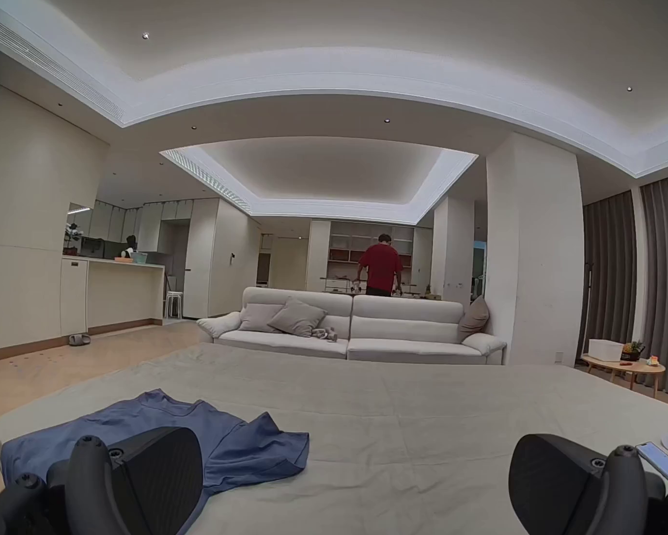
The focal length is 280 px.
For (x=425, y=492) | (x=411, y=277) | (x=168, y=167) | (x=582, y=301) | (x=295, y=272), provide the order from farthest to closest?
(x=295, y=272), (x=411, y=277), (x=168, y=167), (x=582, y=301), (x=425, y=492)

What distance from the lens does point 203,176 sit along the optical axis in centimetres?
399.1

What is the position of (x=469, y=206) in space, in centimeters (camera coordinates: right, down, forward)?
(210.3, -101.6, 393.1)

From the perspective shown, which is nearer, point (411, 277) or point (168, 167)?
point (168, 167)

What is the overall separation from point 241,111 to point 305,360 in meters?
2.32

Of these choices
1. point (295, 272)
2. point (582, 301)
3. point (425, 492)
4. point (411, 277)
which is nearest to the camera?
point (425, 492)

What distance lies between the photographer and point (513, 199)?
79.34 inches

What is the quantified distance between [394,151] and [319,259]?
10.877ft

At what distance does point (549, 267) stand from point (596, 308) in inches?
79.30

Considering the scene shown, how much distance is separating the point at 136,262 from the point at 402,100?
3912mm

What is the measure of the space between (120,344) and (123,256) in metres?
2.34

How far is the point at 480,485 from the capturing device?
1.066 ft

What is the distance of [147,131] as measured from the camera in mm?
2389

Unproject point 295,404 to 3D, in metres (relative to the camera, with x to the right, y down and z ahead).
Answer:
(-0.112, 0.369, 0.680)

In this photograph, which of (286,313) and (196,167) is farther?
(196,167)

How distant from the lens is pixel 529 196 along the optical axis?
1931 mm

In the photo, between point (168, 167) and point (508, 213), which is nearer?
point (508, 213)

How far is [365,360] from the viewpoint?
6.650 ft

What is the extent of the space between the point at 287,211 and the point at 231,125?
356.0 cm

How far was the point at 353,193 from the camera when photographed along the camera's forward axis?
5.22 m

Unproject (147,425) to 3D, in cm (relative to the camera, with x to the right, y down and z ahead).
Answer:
(-41.0, 31.5, 43.2)

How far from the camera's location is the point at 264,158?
392.7 centimetres

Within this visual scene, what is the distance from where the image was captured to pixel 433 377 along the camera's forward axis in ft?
3.18
